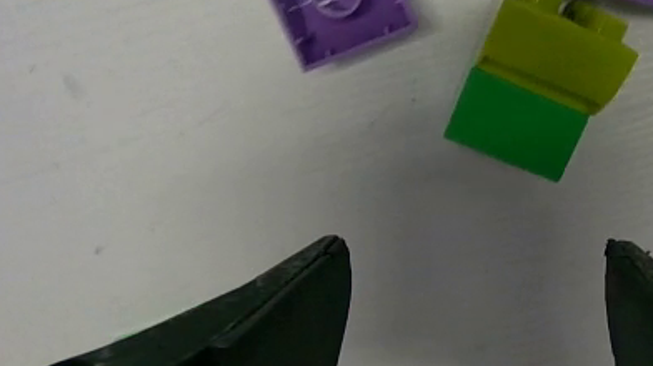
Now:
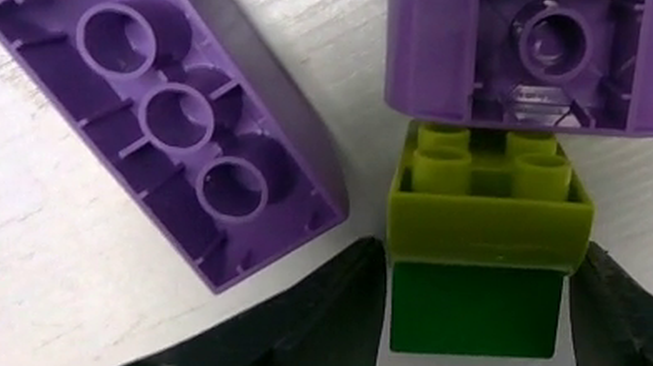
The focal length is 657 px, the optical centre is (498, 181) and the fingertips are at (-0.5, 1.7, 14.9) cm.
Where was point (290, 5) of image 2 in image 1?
out of view
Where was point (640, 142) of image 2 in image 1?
[648, 26]
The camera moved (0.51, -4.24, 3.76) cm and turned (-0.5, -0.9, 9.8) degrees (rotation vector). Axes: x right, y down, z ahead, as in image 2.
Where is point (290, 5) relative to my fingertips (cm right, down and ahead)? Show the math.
Match in image 1: out of view, so can't triangulate
Estimated depth ~ 13.1 cm
Right of the camera = (x - centre x) * depth / focal length = (290 - 498) * 13.1 / 657 = -4.1 cm
Down from the camera = (y - centre y) * depth / focal length = (5 - 181) * 13.1 / 657 = -3.5 cm
From the fingertips = (right, down, depth) - fingertips = (-4.1, -3.5, 13.1) - (-0.5, 1.7, 14.9) = (-3.6, -5.2, -1.8) cm
If I closed now, would that point be between the fingertips? no
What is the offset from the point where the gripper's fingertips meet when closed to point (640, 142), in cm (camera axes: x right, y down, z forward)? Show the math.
Match in image 1: (648, 26)
Lens distortion: small
With the camera's turn undone = (648, 26) rotated by (0.5, 0.9, -9.8) degrees = (630, -5)
Shift in y = -5 - 142 = -147 px
Pixels from centre = -5 - 181 = -186 px
Depth = (focal length * move down - pixels from centre * move ahead) / shift = (657 * (-4.24) - (-186) * 3.76) / (-147) = (-2785.68 - (-699.36)) / (-147) = -2086.32 / (-147) = 14.2 cm
Right of the camera = (x - centre x) * depth / focal length = (640 - 498) * 14.2 / 657 = 3.1 cm
Down from the camera = (y - centre y) * depth / focal length = (142 - 181) * 14.2 / 657 = -0.8 cm
From the fingertips = (right, down, depth) - fingertips = (3.1, -0.8, 14.2) - (-0.5, 1.7, 14.9) = (3.6, -2.5, -0.7) cm
If I closed now, would that point be between the fingertips? no
